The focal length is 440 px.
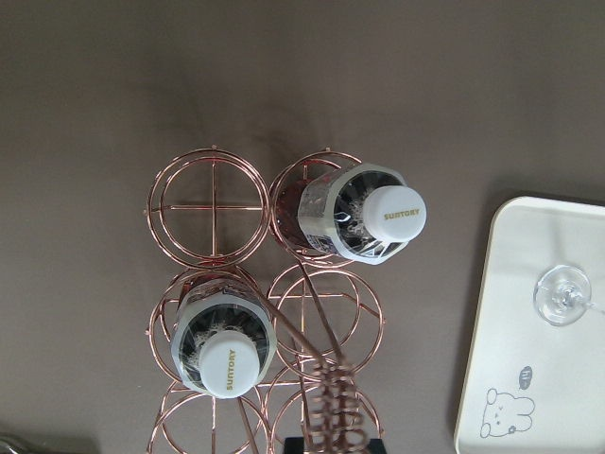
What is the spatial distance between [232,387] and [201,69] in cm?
30.3

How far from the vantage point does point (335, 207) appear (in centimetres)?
26.8

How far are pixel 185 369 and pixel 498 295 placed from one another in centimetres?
36.3

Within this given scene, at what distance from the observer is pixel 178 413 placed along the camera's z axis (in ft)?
1.476

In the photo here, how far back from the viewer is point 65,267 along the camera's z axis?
1.367 feet

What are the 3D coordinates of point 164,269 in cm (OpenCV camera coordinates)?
(-13.6, 3.9, 43.0)

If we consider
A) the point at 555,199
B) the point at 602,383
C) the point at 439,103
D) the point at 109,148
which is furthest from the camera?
the point at 602,383

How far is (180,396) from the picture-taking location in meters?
0.449

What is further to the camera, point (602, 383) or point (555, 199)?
point (602, 383)

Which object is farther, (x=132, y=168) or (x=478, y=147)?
(x=478, y=147)

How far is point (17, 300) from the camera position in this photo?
414mm

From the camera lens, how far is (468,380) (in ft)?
1.591

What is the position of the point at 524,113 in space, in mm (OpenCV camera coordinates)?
(234, -123, 464)

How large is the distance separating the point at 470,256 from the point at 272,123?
9.94 inches

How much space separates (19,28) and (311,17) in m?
0.263

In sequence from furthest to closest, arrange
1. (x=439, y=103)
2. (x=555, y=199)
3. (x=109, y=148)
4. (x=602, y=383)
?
(x=602, y=383) > (x=555, y=199) > (x=439, y=103) > (x=109, y=148)

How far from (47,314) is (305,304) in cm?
24.9

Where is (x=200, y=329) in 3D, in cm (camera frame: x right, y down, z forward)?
(-5.9, 5.8, 25.6)

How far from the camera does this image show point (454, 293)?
477 millimetres

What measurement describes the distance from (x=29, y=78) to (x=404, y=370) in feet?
1.529

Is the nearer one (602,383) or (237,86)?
(237,86)

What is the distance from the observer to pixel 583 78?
1.538 ft

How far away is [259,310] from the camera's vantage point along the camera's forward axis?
276 millimetres
